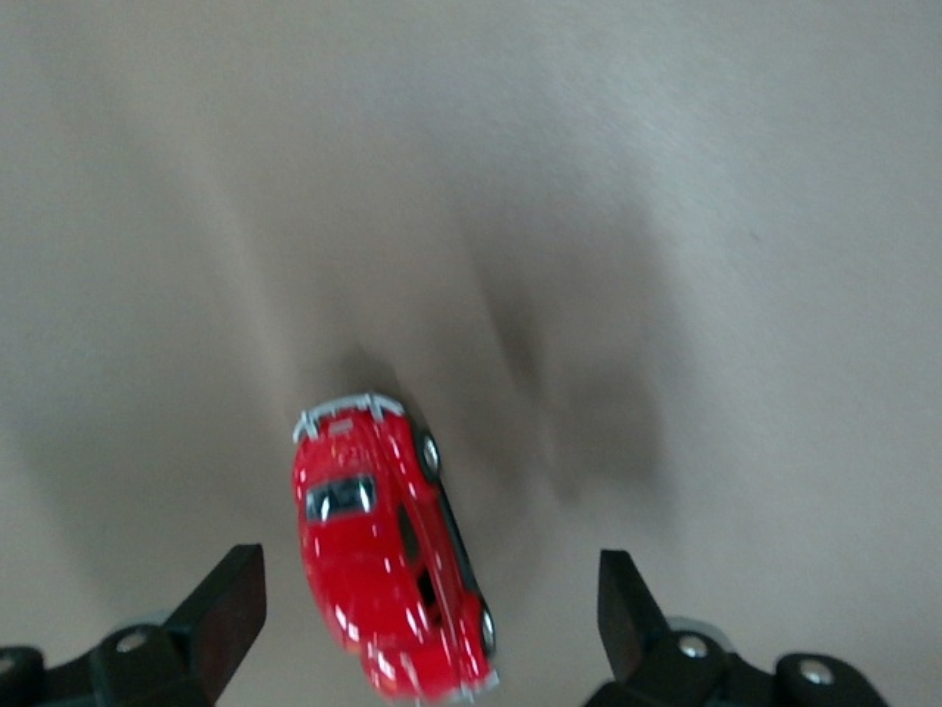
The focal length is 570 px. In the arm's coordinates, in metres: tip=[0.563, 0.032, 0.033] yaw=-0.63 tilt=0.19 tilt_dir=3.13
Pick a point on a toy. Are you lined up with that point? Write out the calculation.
Toy: at (387, 566)
Where the gripper would land: (459, 502)
Offset right in the image ≈ -0.017 m
Offset up in the image ≈ -0.006 m
Image right, in the arm's axes = (cos(yaw), sin(yaw)) = (cos(-0.63), sin(-0.63)) = (0.808, -0.589)
Image up, in the arm's axes = (-sin(yaw), cos(yaw)) = (0.589, 0.808)
Move = offset right · image right + offset up · image up = -0.017 · (0.808, -0.589) + (-0.006) · (0.589, 0.808) = (-0.017, 0.005) m
New position = tip + move = (0.563, 0.032) + (-0.017, 0.005) = (0.546, 0.037) m
Distance to move = √((-0.017)² + 0.005²) = 0.018 m
Lined up (within 0.02 m)? 0.018 < 0.02, so yes
